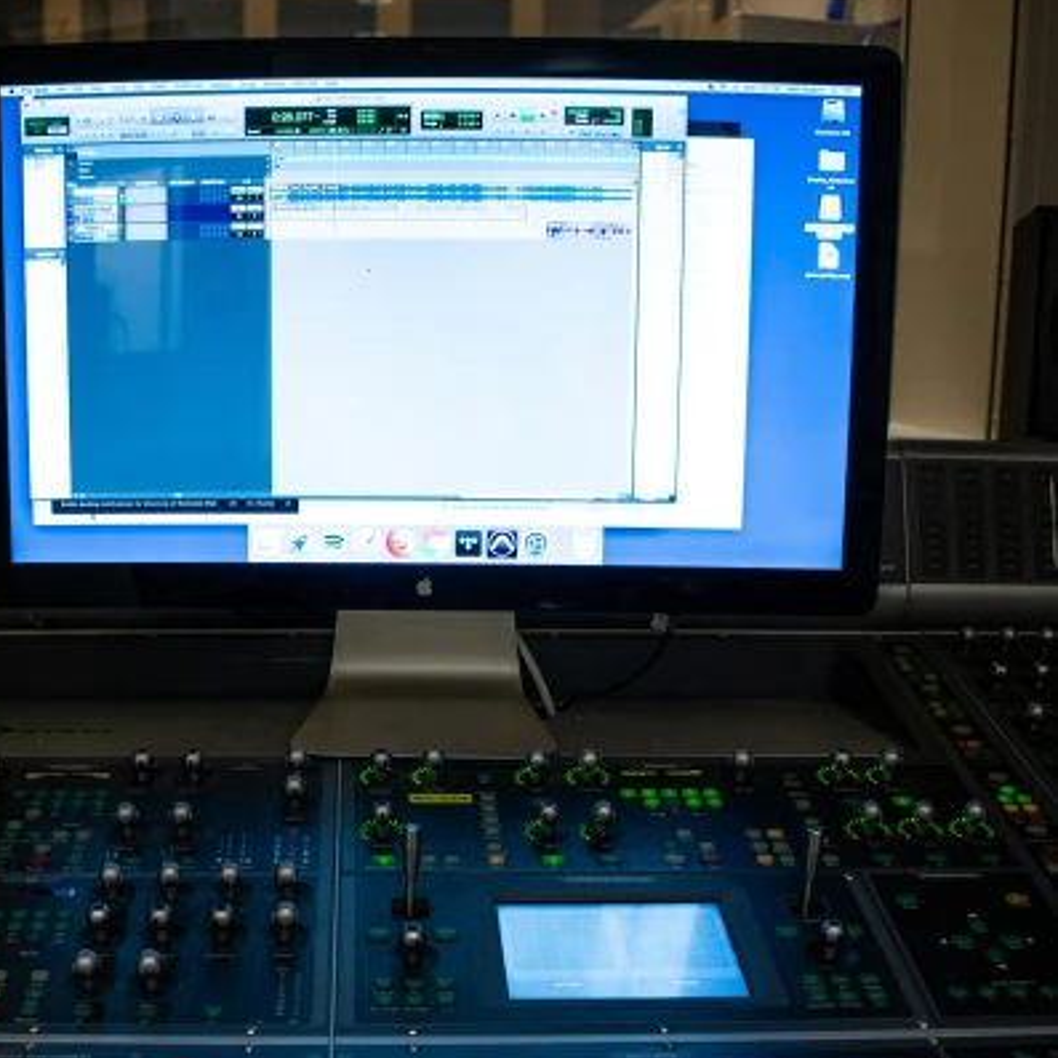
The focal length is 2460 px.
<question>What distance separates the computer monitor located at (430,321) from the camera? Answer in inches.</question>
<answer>62.6 inches</answer>
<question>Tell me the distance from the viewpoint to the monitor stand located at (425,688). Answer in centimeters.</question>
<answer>170.5 centimeters</answer>
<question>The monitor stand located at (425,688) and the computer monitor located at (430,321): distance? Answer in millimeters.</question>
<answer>261 millimeters</answer>
